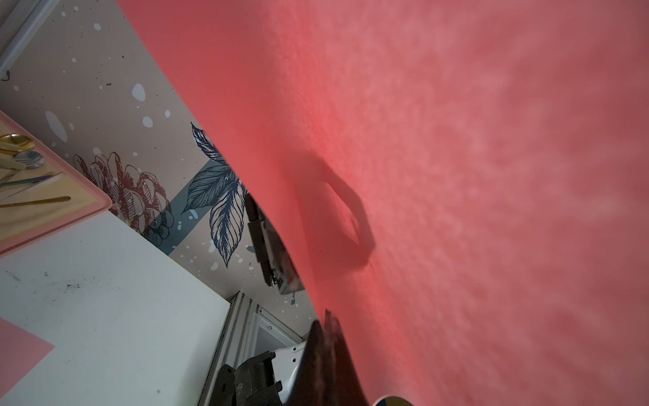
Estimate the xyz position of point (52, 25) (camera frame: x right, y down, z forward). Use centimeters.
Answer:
(-56.9, -33.9, 47.8)

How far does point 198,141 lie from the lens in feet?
1.878

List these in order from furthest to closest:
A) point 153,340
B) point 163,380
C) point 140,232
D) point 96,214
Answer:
point 140,232, point 96,214, point 153,340, point 163,380

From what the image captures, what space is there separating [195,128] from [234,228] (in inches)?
10.35

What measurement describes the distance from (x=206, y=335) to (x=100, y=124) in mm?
522

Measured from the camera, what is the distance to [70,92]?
20.17 inches

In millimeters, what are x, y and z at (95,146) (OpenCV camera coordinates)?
(-549, -116, 548)

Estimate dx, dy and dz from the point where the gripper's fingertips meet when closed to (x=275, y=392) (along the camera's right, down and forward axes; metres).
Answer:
(-0.076, 0.241, 0.269)

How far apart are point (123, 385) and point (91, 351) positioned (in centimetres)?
6.8

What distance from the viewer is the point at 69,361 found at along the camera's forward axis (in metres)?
0.321

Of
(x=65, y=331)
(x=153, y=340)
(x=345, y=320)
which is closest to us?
(x=345, y=320)

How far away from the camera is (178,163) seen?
1.905 ft

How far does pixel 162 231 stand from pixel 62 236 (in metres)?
0.208

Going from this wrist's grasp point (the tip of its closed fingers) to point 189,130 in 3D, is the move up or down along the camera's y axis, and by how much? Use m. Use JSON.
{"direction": "up", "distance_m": 0.207}

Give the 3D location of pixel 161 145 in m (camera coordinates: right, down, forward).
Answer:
(-0.400, -0.122, 0.565)

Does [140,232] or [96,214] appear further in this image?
[140,232]

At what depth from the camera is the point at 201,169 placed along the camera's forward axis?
59.1 centimetres

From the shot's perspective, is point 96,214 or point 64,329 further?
point 96,214

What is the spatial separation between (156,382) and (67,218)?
13.32 inches

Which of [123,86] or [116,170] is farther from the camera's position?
[116,170]

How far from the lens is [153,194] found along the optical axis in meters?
0.594

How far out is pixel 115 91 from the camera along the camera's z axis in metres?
0.522

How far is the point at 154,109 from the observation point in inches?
21.31

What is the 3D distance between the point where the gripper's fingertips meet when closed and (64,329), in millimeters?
474

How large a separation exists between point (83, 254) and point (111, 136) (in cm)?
27.2

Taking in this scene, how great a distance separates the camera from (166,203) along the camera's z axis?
60.3 centimetres
